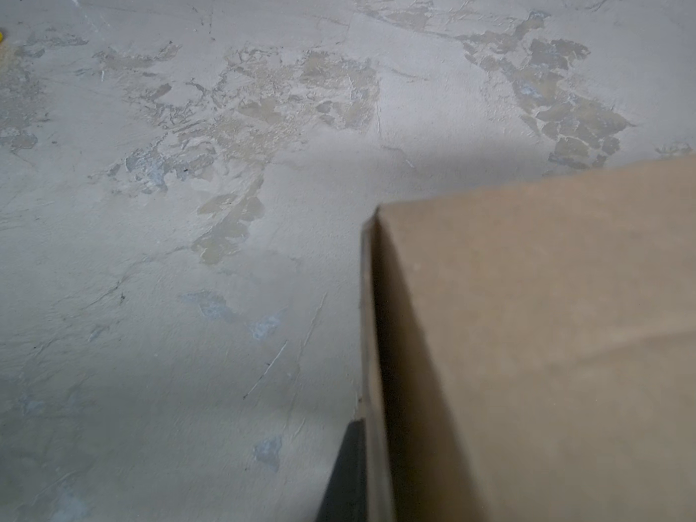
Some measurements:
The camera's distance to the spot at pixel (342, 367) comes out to 22.0 centimeters.
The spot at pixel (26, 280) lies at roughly 24.3 centimeters from the camera.
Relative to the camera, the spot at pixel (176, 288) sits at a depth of 23.9 centimeters.
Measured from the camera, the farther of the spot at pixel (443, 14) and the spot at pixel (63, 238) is the spot at pixel (443, 14).
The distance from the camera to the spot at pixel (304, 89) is 29.5 centimeters.
